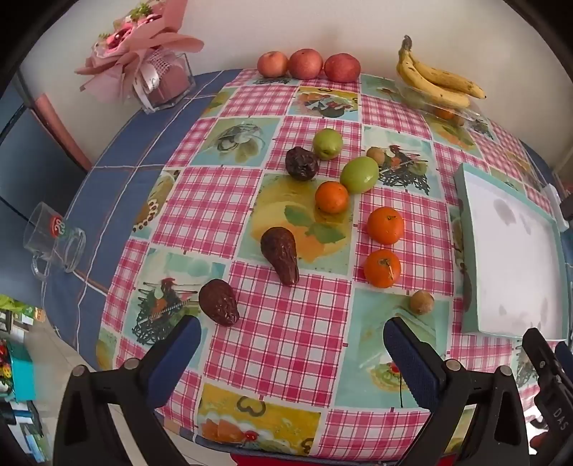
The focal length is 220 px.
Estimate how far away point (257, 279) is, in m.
0.22
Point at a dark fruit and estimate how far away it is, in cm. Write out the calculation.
Location: (218, 303)
Endpoints: (203, 285), (238, 320)
Size in pixels = √((238 - 203)² + (320 - 285)²) = 49 px
Actual size ≈ 4.4 cm
Depth = focal length · actual size / size in pixels = 220 · 4.4 / 49 = 19.8 cm
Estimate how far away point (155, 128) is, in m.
0.35
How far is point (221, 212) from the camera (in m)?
0.25
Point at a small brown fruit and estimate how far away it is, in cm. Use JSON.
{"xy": [422, 302], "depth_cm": 17.6}
